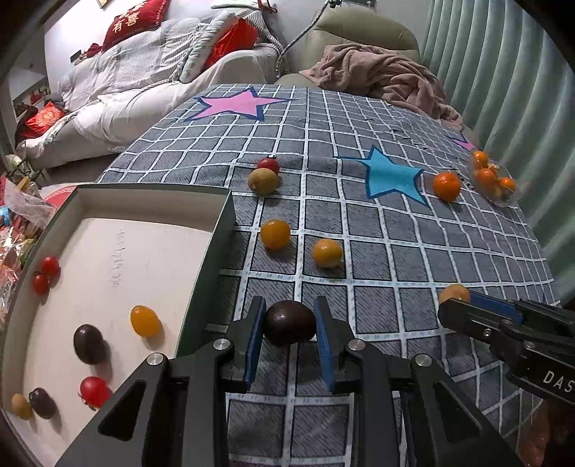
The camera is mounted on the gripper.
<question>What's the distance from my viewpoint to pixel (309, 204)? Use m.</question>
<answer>0.202m</answer>
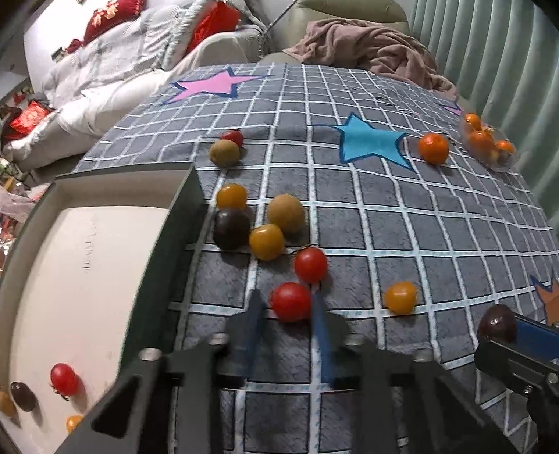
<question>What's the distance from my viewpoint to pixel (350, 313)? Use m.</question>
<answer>0.121m</answer>
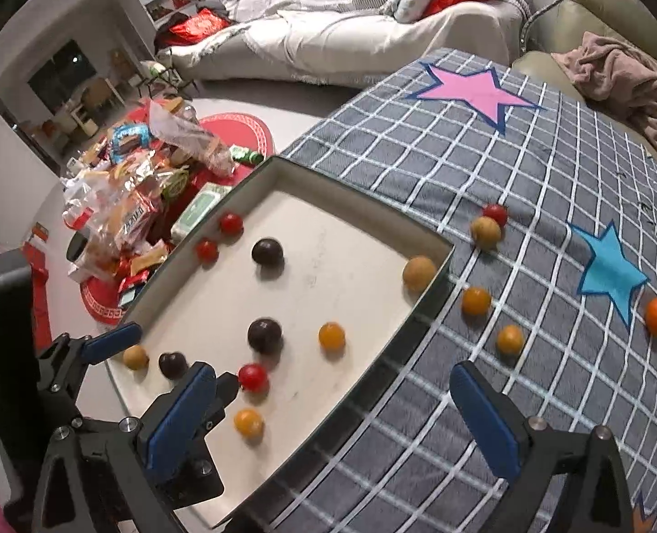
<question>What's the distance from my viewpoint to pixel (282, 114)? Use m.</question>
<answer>1.381m</answer>
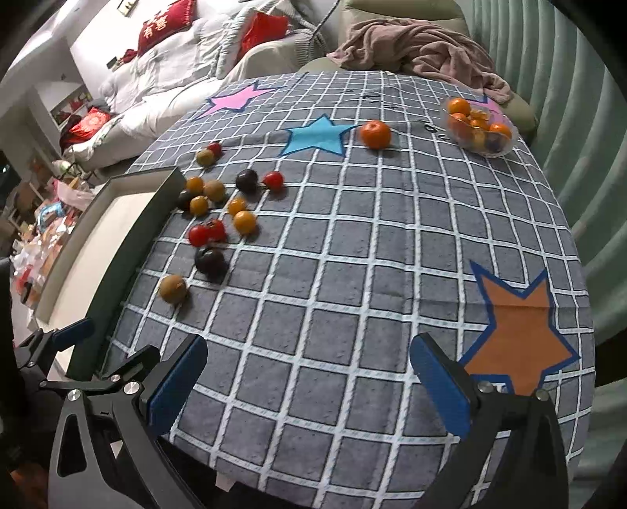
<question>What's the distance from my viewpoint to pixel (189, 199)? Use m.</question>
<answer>0.247m</answer>
